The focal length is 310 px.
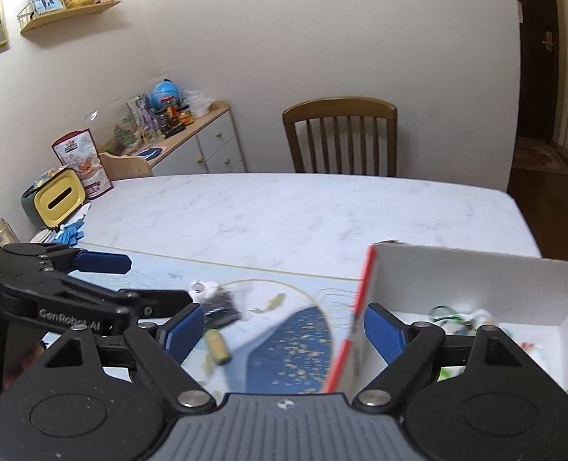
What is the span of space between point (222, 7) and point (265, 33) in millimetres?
234

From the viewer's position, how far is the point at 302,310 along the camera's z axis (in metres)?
0.402

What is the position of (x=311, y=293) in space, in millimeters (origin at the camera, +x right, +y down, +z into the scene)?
(38, 88, 423)

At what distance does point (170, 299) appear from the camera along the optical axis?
7.41 inches

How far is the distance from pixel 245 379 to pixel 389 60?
1168 millimetres

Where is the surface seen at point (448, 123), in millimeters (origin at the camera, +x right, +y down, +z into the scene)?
(678, -441, 1086)

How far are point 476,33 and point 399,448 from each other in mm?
1303

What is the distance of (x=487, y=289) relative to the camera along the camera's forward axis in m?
0.291

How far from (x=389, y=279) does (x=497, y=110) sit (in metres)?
1.115

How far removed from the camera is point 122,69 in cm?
109.7

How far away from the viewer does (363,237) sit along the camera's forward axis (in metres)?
0.494

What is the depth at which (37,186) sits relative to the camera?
679 mm

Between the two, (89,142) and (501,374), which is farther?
(89,142)

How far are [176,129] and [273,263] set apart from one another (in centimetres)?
90.1

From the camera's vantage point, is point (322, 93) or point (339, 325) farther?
point (322, 93)

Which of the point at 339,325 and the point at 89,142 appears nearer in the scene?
the point at 339,325

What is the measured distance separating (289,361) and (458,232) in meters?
0.340

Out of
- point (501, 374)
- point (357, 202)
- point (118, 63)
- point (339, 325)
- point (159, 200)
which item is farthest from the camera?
point (118, 63)

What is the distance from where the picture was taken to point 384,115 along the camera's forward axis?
40.67 inches

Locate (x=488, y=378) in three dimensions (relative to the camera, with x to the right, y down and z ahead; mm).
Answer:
(47, 34, 54)

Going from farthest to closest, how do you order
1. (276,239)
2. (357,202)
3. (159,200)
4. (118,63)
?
(118,63) → (159,200) → (357,202) → (276,239)

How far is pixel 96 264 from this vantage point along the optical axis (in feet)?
0.778

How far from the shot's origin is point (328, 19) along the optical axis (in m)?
0.981
